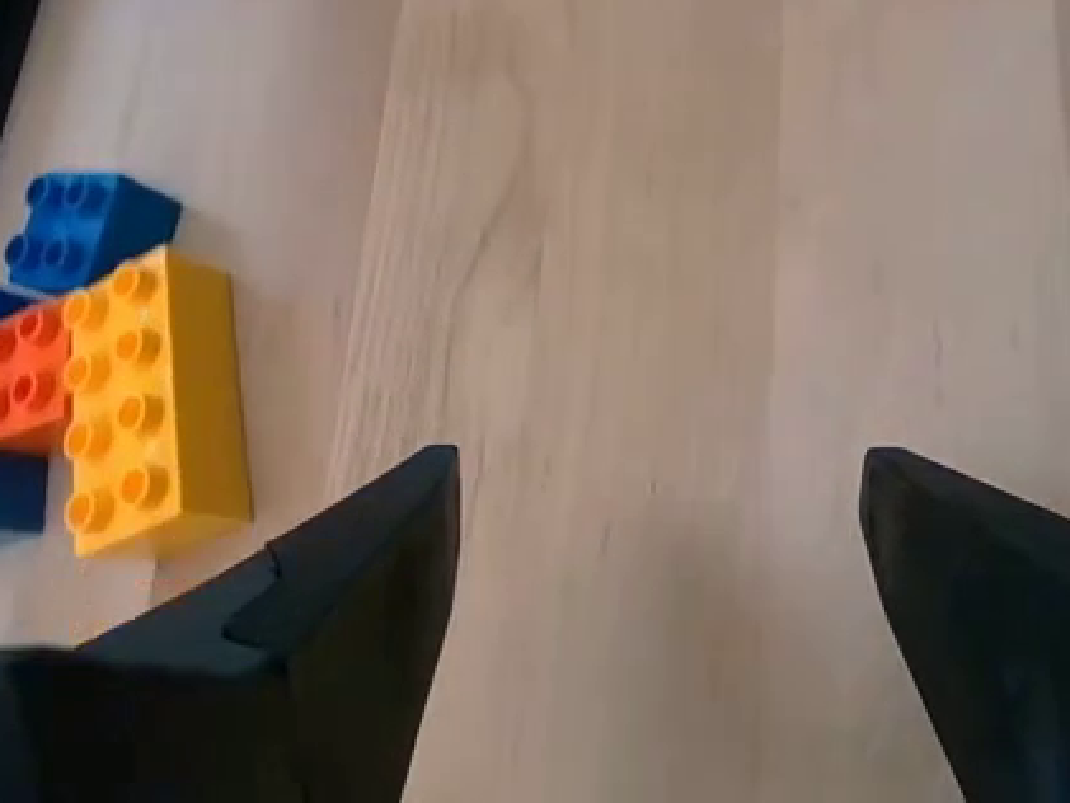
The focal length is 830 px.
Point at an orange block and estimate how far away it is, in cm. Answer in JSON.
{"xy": [19, 346], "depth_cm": 20.0}
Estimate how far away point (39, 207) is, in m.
0.20
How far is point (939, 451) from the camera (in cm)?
12.6
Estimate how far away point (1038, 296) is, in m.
0.13
